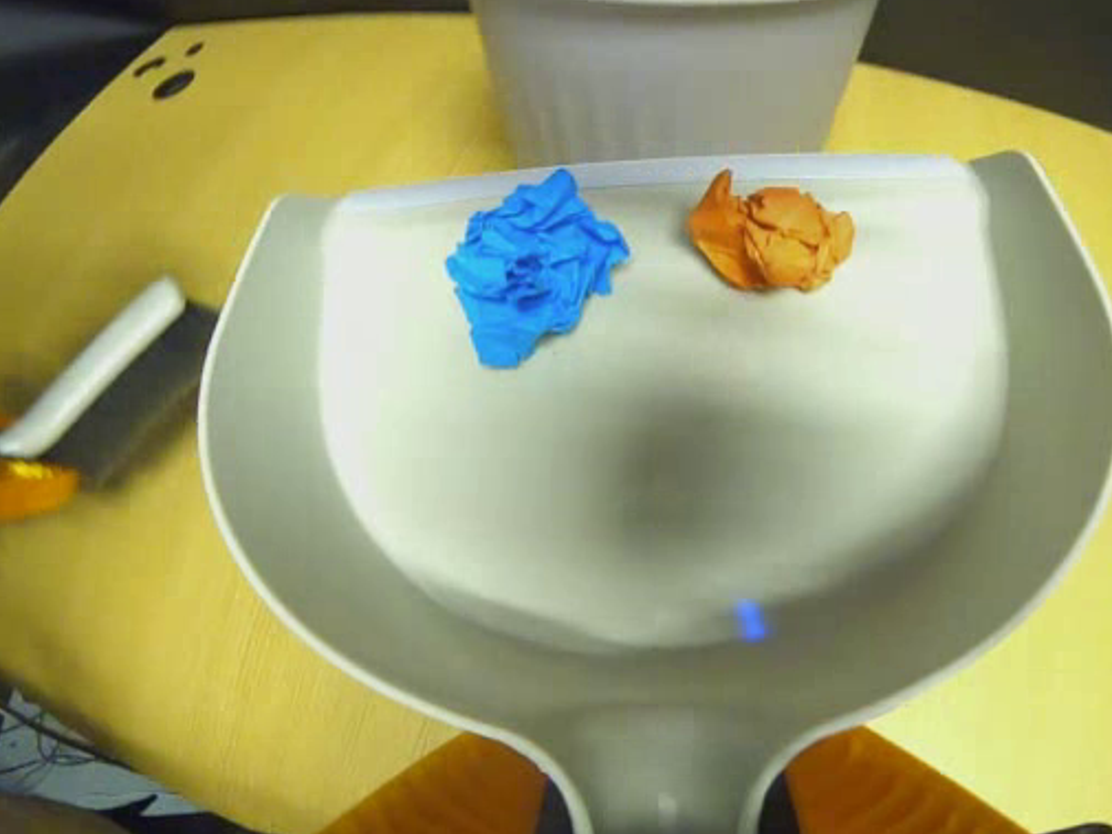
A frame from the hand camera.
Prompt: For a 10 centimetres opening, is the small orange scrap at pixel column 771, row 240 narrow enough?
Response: yes

